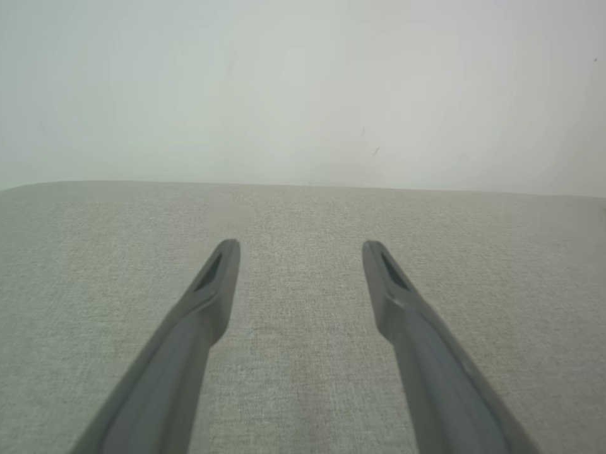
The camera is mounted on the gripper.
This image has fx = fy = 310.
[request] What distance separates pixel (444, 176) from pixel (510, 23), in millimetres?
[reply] I'd say 272 millimetres.
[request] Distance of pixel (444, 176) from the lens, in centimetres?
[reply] It's roughly 63.6 centimetres from the lens.
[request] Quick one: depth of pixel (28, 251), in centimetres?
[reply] Close to 24.5 centimetres.
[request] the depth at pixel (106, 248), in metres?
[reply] It's about 0.254 metres away.
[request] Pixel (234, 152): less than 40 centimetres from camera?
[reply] no
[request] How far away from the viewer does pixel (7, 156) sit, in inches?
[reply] The camera is 19.6 inches from pixel (7, 156).
